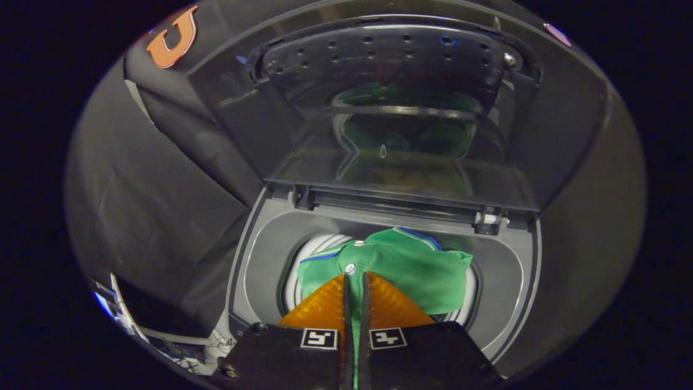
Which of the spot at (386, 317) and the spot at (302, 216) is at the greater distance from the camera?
spot at (302, 216)
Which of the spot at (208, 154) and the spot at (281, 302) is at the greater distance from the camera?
spot at (208, 154)
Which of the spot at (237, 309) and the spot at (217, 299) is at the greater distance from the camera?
spot at (217, 299)
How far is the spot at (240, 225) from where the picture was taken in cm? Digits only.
101.0
